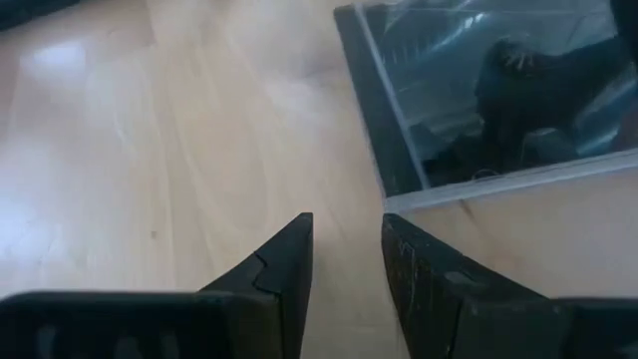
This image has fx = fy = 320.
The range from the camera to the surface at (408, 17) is 15.4 centimeters.
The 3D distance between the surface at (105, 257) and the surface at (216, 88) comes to 9.1 centimeters.
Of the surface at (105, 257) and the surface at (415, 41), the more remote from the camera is the surface at (415, 41).
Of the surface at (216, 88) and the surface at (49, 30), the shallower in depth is the surface at (216, 88).
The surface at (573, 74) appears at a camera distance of 12.4 centimeters.
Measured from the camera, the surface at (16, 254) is 13.2 centimeters away.
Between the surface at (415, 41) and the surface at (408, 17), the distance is 1.6 centimeters.
